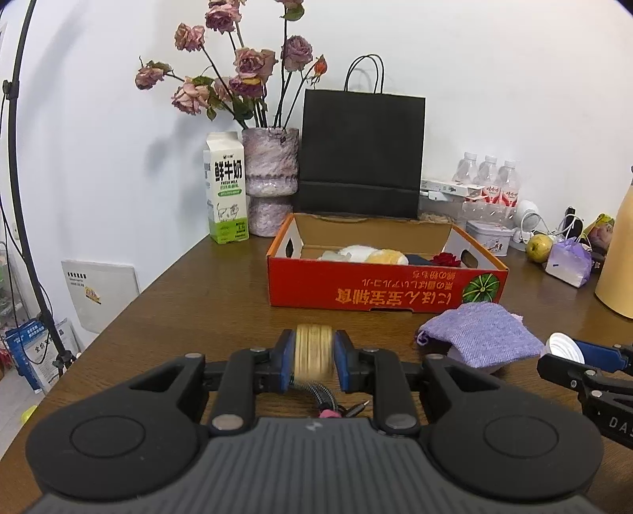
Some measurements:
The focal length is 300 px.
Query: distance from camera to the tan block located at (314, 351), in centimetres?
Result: 14.1
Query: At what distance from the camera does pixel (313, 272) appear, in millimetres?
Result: 365
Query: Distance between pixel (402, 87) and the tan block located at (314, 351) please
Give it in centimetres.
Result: 69.8
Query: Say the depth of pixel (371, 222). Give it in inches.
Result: 22.4
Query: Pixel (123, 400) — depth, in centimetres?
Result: 5.8
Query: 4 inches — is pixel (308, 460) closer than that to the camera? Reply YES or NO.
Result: YES
